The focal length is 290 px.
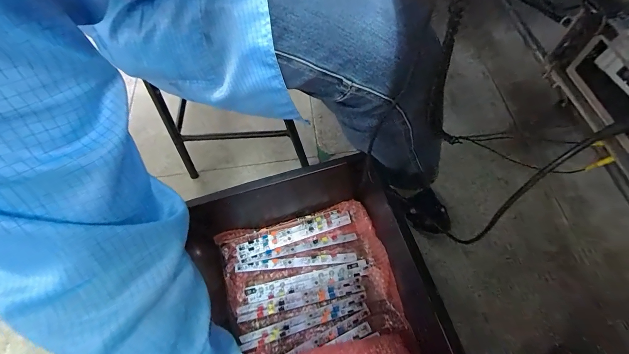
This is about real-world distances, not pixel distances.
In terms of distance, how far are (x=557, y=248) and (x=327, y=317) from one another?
23.34 inches

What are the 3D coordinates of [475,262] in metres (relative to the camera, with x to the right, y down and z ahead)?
(0.388, 0.207, 0.703)

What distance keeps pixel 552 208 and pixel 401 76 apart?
2.318ft

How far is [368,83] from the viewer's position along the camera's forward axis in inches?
13.10

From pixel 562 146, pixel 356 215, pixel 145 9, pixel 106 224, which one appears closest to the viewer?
pixel 106 224

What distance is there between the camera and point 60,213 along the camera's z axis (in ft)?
0.55

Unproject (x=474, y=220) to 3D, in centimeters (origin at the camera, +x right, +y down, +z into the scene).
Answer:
(41.0, 11.2, 74.7)

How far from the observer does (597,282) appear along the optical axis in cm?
67.2

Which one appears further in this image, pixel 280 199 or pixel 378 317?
pixel 280 199

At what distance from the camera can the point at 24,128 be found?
141mm

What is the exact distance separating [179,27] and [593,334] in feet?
3.06

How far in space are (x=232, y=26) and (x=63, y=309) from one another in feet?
0.96

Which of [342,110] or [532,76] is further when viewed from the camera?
[532,76]

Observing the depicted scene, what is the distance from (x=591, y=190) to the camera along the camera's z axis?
767 mm

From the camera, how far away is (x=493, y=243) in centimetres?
72.6

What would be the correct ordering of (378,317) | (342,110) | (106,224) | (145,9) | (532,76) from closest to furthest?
1. (106,224)
2. (145,9)
3. (342,110)
4. (378,317)
5. (532,76)

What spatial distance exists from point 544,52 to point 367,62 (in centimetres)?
75.6

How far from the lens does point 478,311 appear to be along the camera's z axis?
65.2cm

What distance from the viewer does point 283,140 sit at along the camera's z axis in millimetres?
874

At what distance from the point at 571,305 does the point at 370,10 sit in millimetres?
773

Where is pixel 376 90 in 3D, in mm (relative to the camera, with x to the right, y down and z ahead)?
(72, -100, 337)

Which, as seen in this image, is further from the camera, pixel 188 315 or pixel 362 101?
pixel 362 101

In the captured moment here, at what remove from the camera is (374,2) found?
31.2 cm
